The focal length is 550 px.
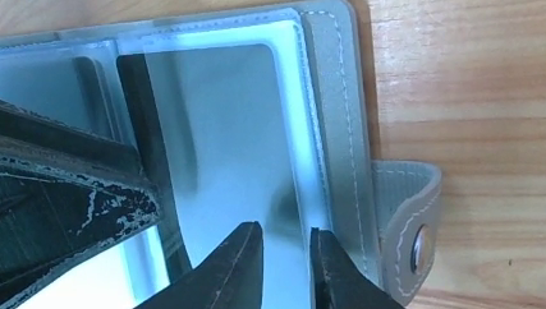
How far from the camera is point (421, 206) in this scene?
130mm

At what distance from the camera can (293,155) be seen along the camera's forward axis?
14.3cm

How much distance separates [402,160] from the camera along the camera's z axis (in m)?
0.14

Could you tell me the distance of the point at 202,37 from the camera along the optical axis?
0.473 ft

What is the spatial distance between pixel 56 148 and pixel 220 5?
60 millimetres

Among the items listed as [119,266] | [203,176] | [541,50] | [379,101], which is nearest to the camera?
[541,50]

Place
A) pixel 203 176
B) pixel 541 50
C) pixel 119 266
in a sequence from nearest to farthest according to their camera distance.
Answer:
pixel 541 50
pixel 203 176
pixel 119 266

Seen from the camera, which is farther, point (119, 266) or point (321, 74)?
point (119, 266)

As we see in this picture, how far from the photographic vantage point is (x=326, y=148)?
138 mm

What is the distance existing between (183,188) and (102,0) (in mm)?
62

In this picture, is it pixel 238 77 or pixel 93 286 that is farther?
pixel 93 286

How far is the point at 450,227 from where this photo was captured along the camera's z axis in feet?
0.45

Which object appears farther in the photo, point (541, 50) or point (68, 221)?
point (68, 221)

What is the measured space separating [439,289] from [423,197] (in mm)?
30

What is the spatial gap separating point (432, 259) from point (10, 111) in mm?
118

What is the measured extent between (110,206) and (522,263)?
10.6 cm

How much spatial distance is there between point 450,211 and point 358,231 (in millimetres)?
24

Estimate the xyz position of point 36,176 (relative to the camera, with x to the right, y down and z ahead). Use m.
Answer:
(-0.057, 0.005, 0.135)

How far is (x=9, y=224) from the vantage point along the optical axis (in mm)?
136

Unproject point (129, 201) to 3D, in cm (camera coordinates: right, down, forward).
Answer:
(-3.8, 1.3, 15.0)

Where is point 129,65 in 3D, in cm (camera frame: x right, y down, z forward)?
(-4.0, -2.5, 16.0)

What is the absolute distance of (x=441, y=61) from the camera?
125 mm

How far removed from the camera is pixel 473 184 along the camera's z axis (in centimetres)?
13.0
